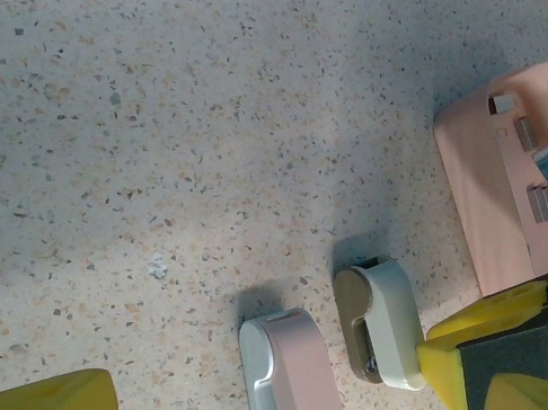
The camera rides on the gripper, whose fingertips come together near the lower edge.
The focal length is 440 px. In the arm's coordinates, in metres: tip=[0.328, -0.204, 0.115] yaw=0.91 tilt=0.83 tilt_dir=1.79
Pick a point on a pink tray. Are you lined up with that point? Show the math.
Pink tray: pixel (485, 235)
Spot straight below the gripper: (155, 347)
Error right in the image ≈ 0.196 m
Error up in the image ≈ 0.057 m
Image right, in the arm's axes = (cos(yaw), sin(yaw)) = (cos(0.91), sin(0.91)) = (0.614, 0.790)
Image up, in the arm's axes = (-sin(yaw), cos(yaw)) = (-0.790, 0.614)
Move = error right · image right + error up · image up = 0.196 · (0.614, 0.790) + 0.057 · (-0.790, 0.614) = (0.075, 0.190) m
Target = tip + move = (0.328, -0.204) + (0.075, 0.190) = (0.403, -0.014) m
Length of the move = √(0.075² + 0.190²) = 0.204 m
Lined up (within 0.02 m)? 0.204 ≥ 0.02, so no
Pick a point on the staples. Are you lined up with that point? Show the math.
Staples: pixel (539, 202)
Spot straight below the gripper: (155, 347)
Error right in the image ≈ 0.286 m
Error up in the image ≈ 0.092 m
Image right, in the arm's axes = (cos(yaw), sin(yaw)) = (cos(0.91), sin(0.91)) = (0.614, 0.790)
Image up, in the arm's axes = (-sin(yaw), cos(yaw)) = (-0.790, 0.614)
Move = error right · image right + error up · image up = 0.286 · (0.614, 0.790) + 0.092 · (-0.790, 0.614) = (0.103, 0.282) m
Target = tip + move = (0.328, -0.204) + (0.103, 0.282) = (0.431, 0.078) m
Length of the move = √(0.103² + 0.282²) = 0.300 m
Lined up (within 0.02 m)? 0.300 ≥ 0.02, so no
